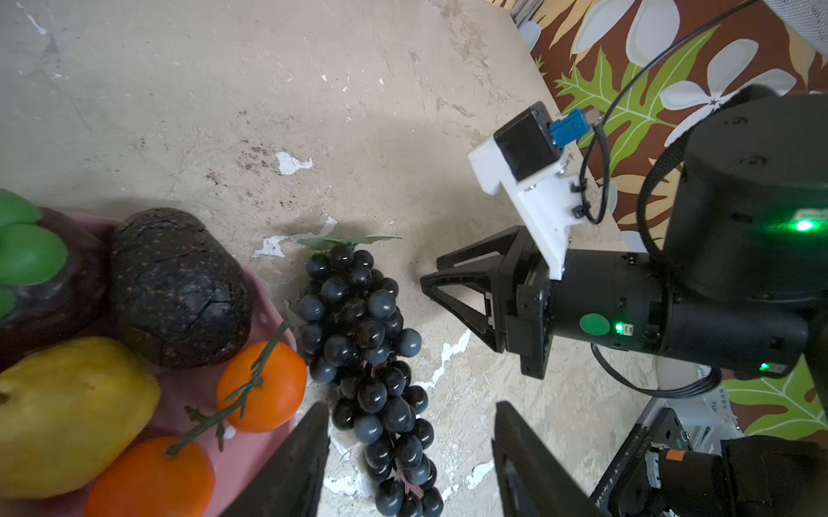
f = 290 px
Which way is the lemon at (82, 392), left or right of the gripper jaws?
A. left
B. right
A
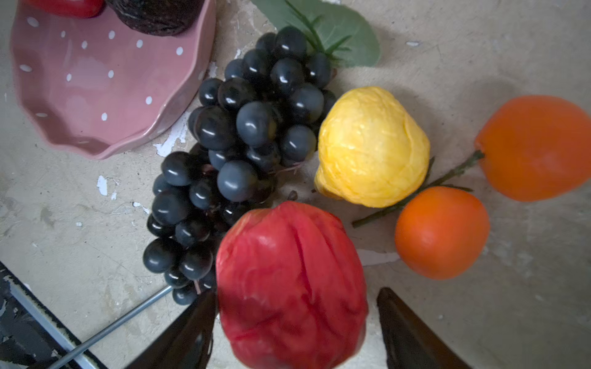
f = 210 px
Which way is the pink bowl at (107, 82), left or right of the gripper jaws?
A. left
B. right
A
